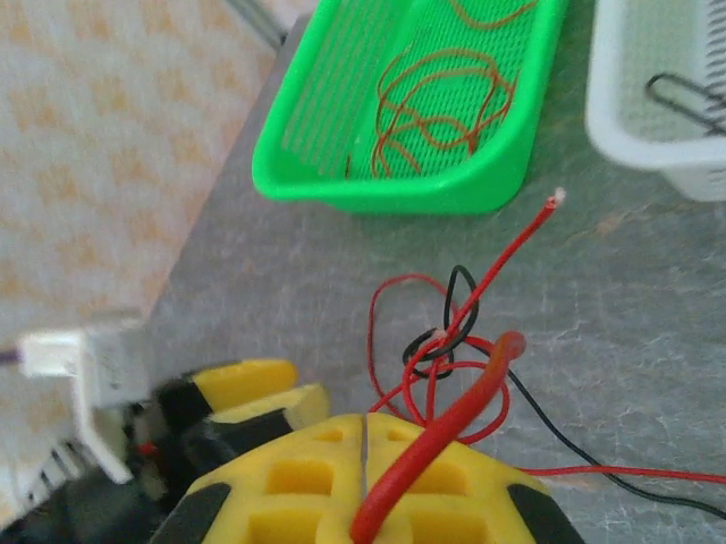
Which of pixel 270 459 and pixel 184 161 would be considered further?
pixel 184 161

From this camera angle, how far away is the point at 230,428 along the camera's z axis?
0.666ft

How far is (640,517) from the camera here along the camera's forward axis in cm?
23.3

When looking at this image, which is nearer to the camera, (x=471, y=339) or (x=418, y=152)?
(x=471, y=339)

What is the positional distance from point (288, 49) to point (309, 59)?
291 mm

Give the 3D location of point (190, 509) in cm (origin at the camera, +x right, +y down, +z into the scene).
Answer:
(-2.3, 3.2, 5.8)

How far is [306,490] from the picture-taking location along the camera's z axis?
0.237 feet

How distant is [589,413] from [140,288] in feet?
2.094

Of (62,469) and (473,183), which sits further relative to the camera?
(62,469)

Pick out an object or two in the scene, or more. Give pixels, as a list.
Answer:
- red cable (448, 423)
- small knot (437, 346)
- black cable (462, 297)

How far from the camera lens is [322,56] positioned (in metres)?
0.462

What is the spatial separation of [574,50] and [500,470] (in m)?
0.413

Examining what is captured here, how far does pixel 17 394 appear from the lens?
57.9cm

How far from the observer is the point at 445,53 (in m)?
0.461

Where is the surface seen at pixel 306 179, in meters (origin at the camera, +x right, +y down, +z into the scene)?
(-0.061, -0.089, 0.445)

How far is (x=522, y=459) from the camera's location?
27.7cm

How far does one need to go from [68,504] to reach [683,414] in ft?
1.038

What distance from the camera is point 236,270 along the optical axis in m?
0.537
